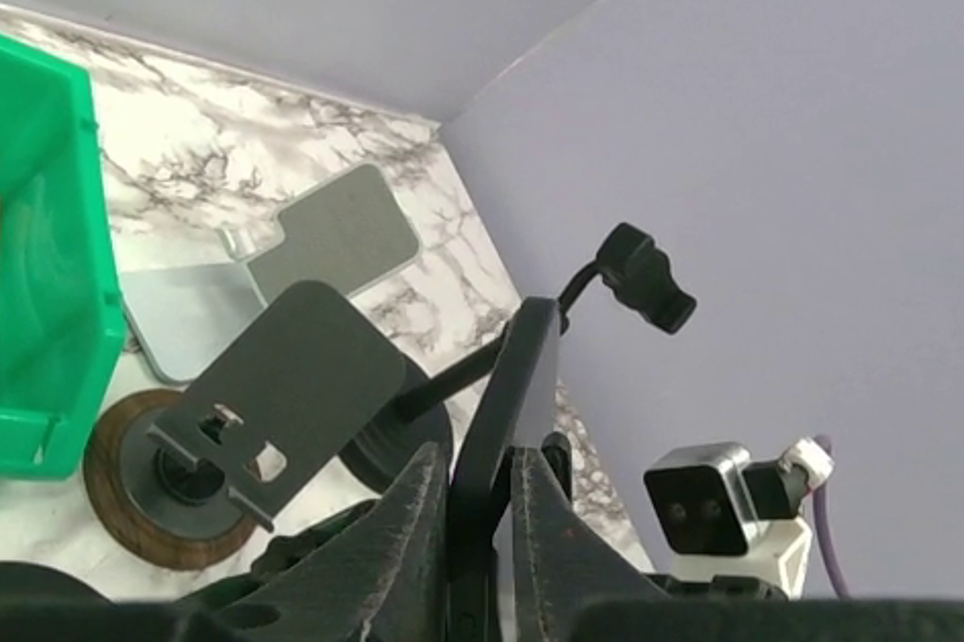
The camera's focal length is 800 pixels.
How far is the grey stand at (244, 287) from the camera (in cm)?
41.9
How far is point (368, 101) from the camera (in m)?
0.742
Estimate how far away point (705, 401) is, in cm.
75.4
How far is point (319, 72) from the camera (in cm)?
66.4
